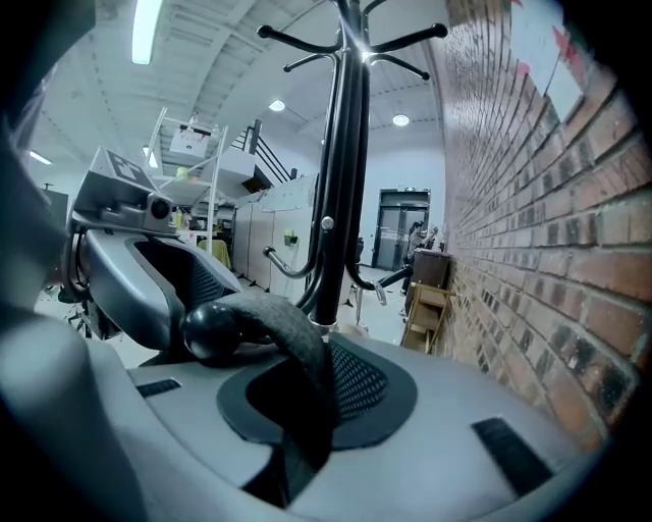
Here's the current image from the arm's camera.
Looking at this photo, what's the depth of the point at [376, 312]? (in m) Roughly is fine. Tell me briefly. Answer: It's 2.1 metres away.
What is the distance between the camera and the point at [428, 199]? (in m) Roughly is fine. Tell me briefly. Answer: It's 3.8 metres away.
Compute the depth of the point at [395, 155] in camera coordinates. (in m) Roughly is fine. Tell me briefly. Answer: 4.1 metres.
checking depth order, the point at [324, 167] or the point at [466, 284] nearer the camera? Tell me briefly. Answer: The point at [324, 167].
Tell me the distance from the viewpoint to the point at [399, 153]. (in m) Roughly is fine. Tell me briefly. Answer: The depth is 4.0 metres.
